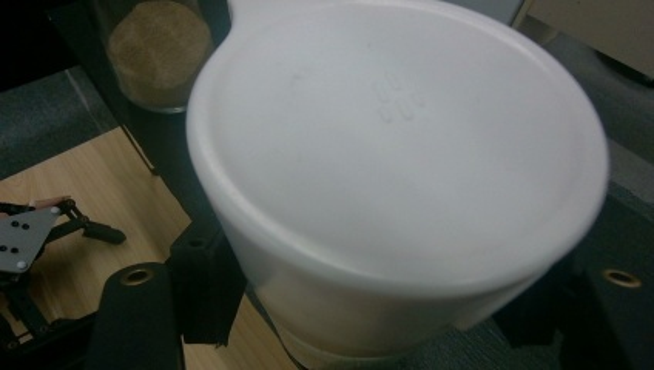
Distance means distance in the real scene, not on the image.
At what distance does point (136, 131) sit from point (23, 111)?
150.5 cm

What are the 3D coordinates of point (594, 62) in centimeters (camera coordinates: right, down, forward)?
(134.9, -61.6, 167.5)

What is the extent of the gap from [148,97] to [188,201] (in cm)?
7.6

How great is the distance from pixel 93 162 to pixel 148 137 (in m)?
0.318

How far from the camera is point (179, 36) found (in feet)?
0.617

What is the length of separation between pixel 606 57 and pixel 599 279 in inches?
88.00

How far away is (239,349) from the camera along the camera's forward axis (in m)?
0.331

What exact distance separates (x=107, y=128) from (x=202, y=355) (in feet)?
3.990

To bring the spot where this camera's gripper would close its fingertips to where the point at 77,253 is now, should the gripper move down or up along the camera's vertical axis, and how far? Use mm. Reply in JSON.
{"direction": "down", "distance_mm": 73}

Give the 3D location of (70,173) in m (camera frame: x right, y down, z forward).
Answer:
(-0.343, -0.015, 0.445)

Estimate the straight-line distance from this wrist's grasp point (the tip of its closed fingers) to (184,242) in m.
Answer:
0.057

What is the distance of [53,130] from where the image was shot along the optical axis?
1.232m

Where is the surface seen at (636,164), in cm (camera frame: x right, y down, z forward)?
(122.8, -8.1, 132.1)

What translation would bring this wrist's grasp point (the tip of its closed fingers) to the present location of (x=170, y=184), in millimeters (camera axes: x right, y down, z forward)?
(-100, -7, 83)

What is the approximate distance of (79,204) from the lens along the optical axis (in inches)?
16.54

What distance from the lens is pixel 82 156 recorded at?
46.1 cm

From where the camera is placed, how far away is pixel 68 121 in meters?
1.260

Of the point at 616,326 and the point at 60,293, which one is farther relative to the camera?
the point at 60,293

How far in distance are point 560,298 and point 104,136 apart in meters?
0.561

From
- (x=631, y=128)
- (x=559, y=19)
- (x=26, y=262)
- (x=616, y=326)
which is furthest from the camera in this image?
(x=631, y=128)

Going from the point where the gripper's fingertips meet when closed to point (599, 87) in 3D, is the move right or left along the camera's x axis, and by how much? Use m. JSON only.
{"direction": "right", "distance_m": 1.278}

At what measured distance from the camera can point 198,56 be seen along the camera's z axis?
205 millimetres

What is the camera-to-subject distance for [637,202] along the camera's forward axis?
1220mm

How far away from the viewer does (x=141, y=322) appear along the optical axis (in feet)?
0.182

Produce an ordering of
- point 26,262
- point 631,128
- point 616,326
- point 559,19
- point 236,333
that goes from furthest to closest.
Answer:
point 631,128 → point 559,19 → point 236,333 → point 26,262 → point 616,326

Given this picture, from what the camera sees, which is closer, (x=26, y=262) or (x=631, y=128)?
(x=26, y=262)

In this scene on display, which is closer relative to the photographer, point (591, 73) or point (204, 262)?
point (204, 262)
